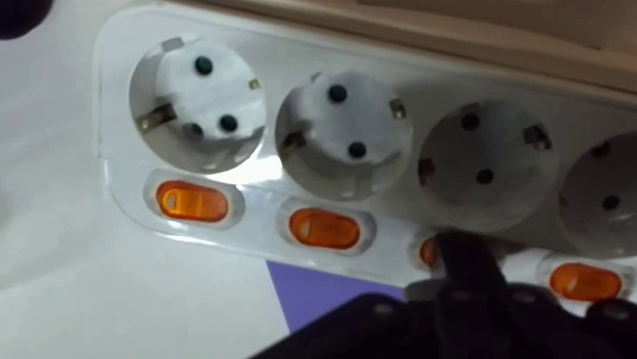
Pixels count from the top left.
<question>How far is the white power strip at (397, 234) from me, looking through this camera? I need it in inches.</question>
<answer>6.7</answer>
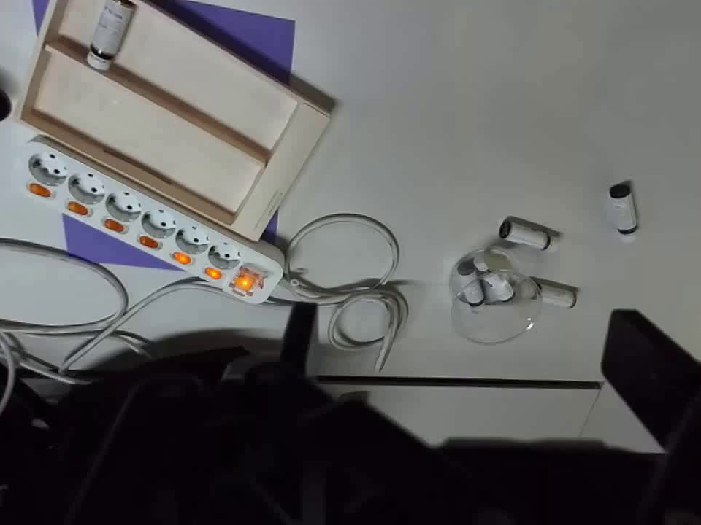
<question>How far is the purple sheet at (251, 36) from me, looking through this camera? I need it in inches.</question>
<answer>21.9</answer>
